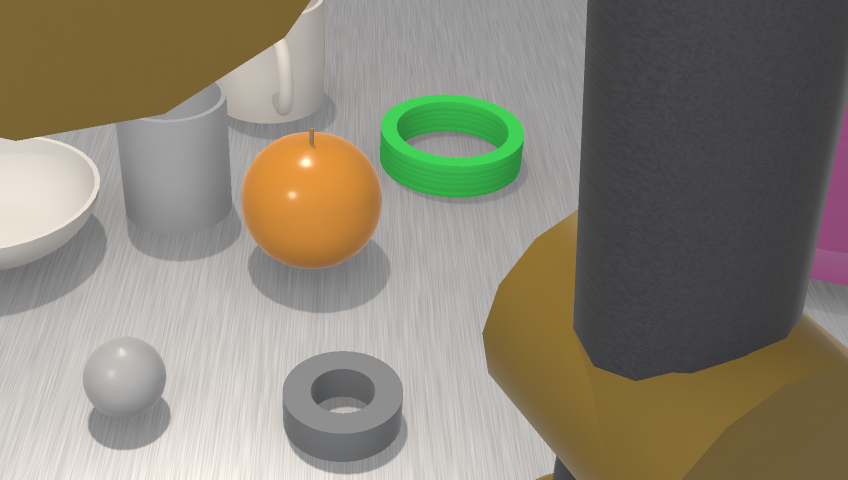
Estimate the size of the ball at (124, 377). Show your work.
True size ≈ 3.9 cm
Opposite edges: (83, 377), (166, 377)
Size in the image = 166 − 83 = 83 px
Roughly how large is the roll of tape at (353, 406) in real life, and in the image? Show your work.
True size ≈ 5.7 cm
Opposite edges: (283, 406), (401, 406)
Size in the image = 401 − 283 = 118 px
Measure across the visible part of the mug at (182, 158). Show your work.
True size ≈ 6.4 cm
Opposite edges: (121, 166), (229, 153)
Size in the image = √((229 − 121)² + (166 − 153)²) = 109 px
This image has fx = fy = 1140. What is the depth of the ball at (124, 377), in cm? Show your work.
Distance = focal length × true size / size in the image = 1140 × 3.9 / 83 = 53.6 cm
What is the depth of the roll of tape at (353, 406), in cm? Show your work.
Distance = focal length × true size / size in the image = 1140 × 5.7 / 118 = 55.1 cm
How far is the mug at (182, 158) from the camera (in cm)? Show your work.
Distance = focal length × true size / size in the image = 1140 × 6.4 / 109 = 66.9 cm
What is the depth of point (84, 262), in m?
0.67
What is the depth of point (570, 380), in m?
0.38
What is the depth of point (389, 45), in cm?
92.8
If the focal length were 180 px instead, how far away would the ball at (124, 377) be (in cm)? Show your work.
Distance = focal length × true size / size in the image = 180 × 3.9 / 83 = 8.5 cm
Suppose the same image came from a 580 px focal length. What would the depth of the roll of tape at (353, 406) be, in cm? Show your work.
Distance = focal length × true size / size in the image = 580 × 5.7 / 118 = 28.0 cm
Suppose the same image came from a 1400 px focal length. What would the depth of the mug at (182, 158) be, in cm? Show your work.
Distance = focal length × true size / size in the image = 1400 × 6.4 / 109 = 82.2 cm
